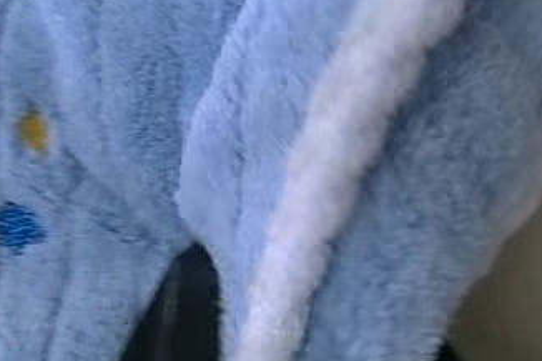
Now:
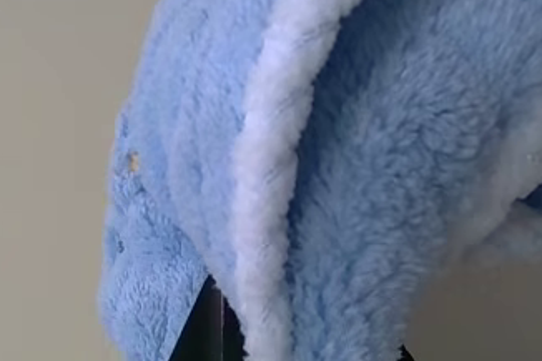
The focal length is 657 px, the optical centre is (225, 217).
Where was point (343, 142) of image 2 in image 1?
moved
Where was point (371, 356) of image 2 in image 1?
moved
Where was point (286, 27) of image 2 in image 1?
moved
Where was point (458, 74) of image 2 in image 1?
moved
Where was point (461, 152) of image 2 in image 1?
moved
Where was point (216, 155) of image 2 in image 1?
moved
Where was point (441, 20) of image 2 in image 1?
moved
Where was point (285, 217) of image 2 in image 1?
moved
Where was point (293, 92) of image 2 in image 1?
moved
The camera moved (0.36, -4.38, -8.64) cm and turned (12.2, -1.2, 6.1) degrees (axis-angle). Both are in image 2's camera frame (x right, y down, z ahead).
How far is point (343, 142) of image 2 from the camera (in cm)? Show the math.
Match in image 1: it moved, so can't triangulate
Depth by eye: about 8.7 cm
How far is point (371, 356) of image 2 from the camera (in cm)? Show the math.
Match in image 1: it moved, so can't triangulate
Depth by eye: about 8.4 cm
